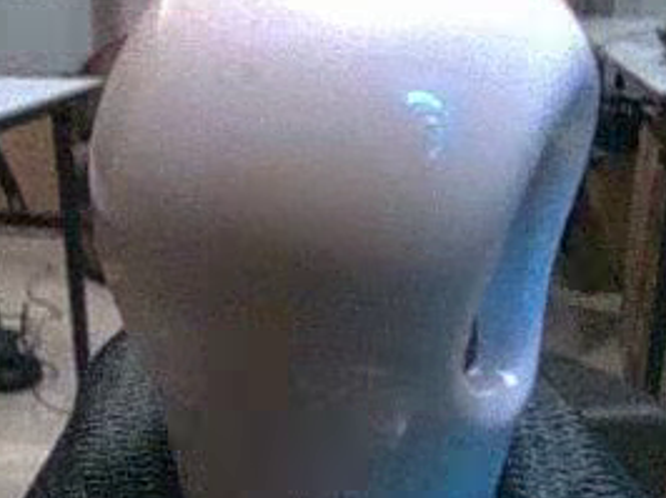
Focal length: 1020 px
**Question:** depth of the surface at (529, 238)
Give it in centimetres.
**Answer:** It's about 6.3 centimetres away.

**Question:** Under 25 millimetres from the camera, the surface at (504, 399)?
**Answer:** No

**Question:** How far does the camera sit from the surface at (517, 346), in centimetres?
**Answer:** Its depth is about 6.2 centimetres.

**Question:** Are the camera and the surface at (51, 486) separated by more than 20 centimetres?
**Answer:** No

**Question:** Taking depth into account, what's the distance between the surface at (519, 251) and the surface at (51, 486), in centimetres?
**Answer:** Roughly 3.4 centimetres.

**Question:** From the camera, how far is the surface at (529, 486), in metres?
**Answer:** 0.070 metres, roughly.

